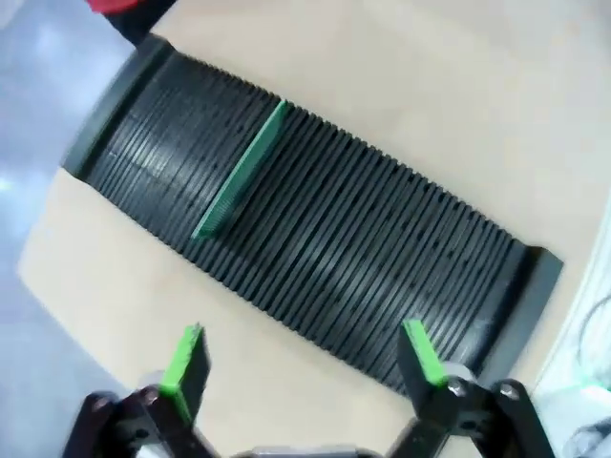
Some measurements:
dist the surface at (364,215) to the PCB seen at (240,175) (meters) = 0.110
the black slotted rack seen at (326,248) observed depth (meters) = 0.291
